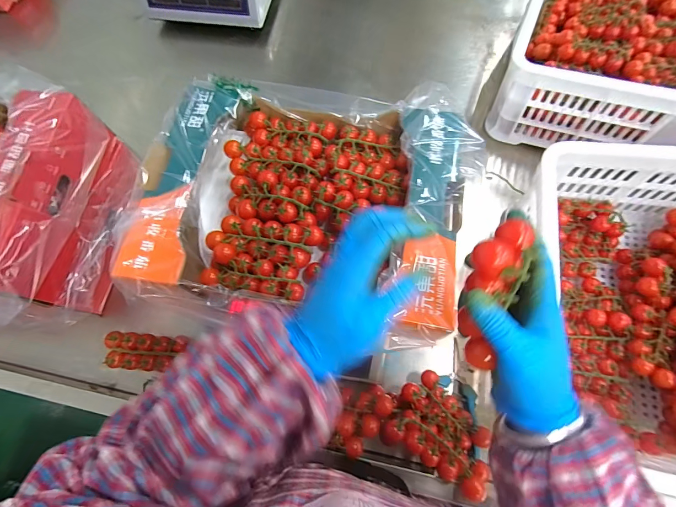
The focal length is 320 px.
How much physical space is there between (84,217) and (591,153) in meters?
0.75

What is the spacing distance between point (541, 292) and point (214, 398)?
0.784ft

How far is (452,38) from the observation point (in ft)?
2.46

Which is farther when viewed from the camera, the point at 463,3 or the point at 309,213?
the point at 463,3

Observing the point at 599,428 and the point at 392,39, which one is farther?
the point at 392,39

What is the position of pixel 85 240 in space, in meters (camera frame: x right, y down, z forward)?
(-0.391, -0.020, 0.499)

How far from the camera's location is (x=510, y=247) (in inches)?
8.80

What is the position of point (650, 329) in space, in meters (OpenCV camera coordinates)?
(0.431, 0.105, 0.443)

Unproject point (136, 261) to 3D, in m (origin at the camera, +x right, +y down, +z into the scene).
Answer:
(-0.229, 0.009, 0.367)

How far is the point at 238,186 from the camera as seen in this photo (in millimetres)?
436

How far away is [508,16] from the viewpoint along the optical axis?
761 millimetres

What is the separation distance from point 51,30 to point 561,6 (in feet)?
4.25

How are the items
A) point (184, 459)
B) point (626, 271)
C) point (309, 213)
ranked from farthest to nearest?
point (626, 271) > point (309, 213) > point (184, 459)

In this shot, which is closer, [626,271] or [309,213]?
[309,213]

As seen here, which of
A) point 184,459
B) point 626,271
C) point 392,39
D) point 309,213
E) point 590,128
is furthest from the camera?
point 392,39

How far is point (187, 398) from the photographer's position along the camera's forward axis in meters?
0.22

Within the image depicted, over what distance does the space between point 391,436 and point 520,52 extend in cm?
60.8

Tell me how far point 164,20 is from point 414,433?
1006 mm

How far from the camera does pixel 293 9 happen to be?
31.89 inches

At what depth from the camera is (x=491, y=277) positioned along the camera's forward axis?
0.23m

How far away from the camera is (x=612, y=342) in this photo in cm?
46.2

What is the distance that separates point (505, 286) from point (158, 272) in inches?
13.89

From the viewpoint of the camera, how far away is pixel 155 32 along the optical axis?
0.79 metres
